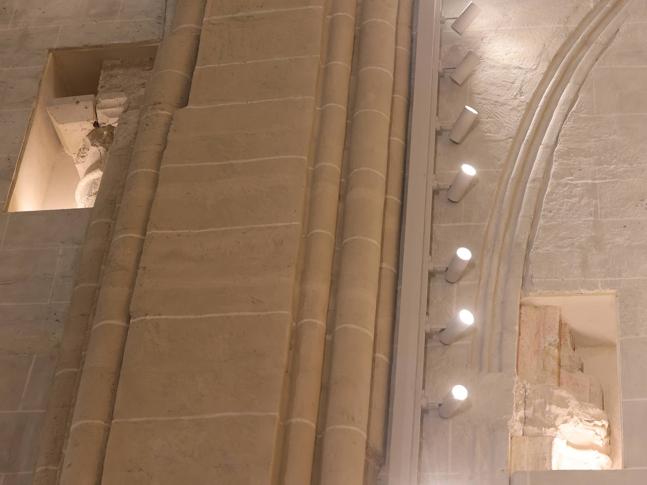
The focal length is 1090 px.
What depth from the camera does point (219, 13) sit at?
6.43 m

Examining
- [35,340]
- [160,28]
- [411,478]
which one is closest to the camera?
[411,478]

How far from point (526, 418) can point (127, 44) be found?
12.2 ft

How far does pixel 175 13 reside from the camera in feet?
21.9

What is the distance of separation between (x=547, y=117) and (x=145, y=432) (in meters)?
2.79

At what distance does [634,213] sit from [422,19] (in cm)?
181

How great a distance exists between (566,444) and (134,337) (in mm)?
2078

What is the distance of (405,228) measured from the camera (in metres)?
5.59

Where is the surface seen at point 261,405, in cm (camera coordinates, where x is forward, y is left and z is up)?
(480, 27, -72)

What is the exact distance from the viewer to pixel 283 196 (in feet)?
17.9

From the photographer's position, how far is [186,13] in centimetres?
659

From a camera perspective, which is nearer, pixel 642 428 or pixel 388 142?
pixel 642 428

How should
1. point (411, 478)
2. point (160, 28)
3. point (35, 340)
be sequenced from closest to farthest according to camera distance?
point (411, 478) → point (35, 340) → point (160, 28)

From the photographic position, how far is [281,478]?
4.66 meters

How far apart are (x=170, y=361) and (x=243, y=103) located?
161cm

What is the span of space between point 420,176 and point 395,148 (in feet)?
0.70

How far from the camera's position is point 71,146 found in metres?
7.27

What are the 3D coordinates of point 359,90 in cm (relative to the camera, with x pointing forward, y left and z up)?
(602, -20, 84)

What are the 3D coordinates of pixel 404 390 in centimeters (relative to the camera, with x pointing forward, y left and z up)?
(507, -37, -69)

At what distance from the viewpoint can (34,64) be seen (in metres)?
7.14

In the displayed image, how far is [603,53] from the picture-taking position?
246 inches

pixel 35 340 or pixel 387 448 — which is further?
pixel 35 340

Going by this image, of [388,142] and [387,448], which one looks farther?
[388,142]
